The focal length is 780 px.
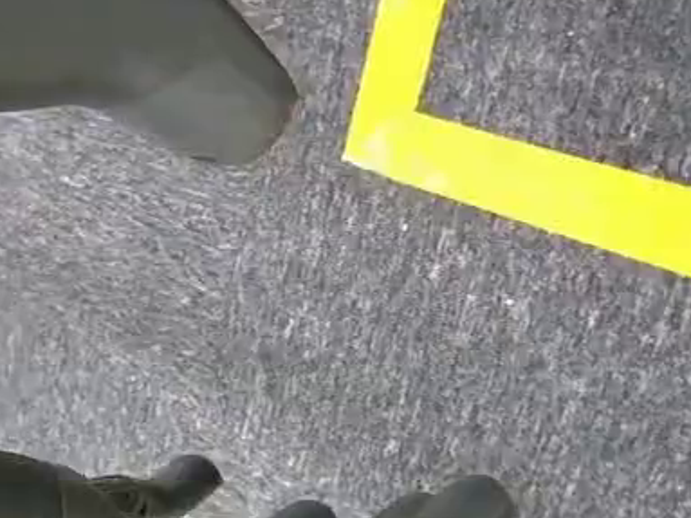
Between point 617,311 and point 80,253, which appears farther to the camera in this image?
point 80,253

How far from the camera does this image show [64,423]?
3.199 feet

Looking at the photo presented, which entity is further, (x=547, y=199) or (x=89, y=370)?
(x=89, y=370)

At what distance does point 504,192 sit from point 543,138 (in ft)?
0.17

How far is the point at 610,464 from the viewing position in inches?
24.60

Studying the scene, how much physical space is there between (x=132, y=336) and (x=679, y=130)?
607mm

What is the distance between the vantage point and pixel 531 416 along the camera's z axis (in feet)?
2.15

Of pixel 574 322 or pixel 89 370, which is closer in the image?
pixel 574 322

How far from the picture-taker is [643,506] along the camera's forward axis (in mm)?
614

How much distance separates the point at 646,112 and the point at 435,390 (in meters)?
0.28

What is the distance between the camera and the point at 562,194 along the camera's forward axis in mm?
629

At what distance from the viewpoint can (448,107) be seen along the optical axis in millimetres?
673

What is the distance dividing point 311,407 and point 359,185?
0.736ft

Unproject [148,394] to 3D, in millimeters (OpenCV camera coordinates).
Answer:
(-229, 157, 887)

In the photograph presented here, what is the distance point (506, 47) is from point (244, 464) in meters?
0.49

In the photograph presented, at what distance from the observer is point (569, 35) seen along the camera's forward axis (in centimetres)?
61.8

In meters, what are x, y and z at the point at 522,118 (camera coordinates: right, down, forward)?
(0.140, -0.111, 0.641)

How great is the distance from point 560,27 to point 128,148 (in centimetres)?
48.5

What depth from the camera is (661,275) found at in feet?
1.96

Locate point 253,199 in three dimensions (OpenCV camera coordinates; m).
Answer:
(-0.093, -0.059, 0.789)

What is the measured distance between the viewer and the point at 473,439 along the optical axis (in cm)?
68.3
